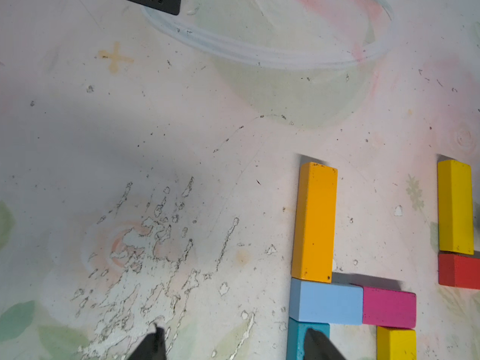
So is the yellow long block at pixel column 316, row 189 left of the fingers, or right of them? Going by the photo, right.
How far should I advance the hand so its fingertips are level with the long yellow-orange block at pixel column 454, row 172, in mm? 179 mm ahead.
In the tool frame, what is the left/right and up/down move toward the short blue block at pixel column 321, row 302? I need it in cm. It's 6.6 cm right and 7.7 cm down.
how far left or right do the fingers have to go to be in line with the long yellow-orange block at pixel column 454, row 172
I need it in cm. My estimate is 22.8 cm right.
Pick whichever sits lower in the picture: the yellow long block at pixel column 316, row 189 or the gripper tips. The gripper tips are lower in the picture.
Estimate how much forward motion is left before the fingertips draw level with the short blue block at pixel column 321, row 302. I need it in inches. Approx. 3.0 in.
